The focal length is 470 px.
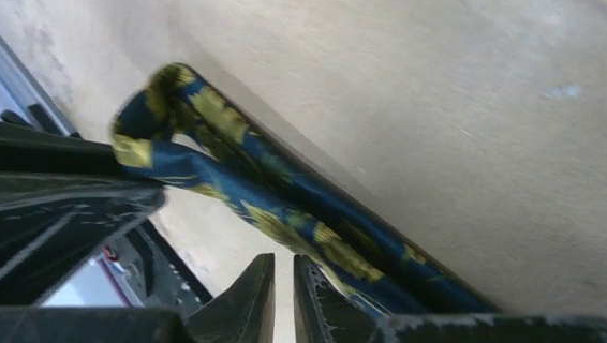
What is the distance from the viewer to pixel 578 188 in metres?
0.095

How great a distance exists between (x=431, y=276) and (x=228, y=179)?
0.069 meters

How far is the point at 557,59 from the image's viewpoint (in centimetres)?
8.6

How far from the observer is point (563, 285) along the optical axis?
10.8cm

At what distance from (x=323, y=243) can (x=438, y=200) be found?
37 millimetres

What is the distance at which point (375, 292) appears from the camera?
137 mm

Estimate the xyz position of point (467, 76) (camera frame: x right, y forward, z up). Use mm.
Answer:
(35, 101, 21)

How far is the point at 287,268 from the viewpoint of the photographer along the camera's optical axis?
0.206 metres

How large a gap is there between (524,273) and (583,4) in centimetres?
6.4

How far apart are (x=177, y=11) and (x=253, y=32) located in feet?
0.152

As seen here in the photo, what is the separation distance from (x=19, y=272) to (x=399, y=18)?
0.149 m

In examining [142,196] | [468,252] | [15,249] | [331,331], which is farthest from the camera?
[142,196]

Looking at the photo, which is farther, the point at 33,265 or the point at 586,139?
the point at 33,265

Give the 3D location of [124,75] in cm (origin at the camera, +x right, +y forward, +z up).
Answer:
(-9.5, 24.2, 5.1)

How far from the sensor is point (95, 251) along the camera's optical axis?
176mm

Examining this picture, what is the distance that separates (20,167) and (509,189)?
0.153 m

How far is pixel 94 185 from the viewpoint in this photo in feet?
0.522

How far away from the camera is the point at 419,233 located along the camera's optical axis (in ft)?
0.443

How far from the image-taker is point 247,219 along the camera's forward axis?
15.8 cm

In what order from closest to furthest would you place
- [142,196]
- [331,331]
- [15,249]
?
[331,331] < [15,249] < [142,196]

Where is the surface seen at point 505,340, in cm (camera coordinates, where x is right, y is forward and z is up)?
(1.4, 3.3, -1.2)

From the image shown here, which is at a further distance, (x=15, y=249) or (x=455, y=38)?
(x=15, y=249)

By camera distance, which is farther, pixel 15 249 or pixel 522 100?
pixel 15 249
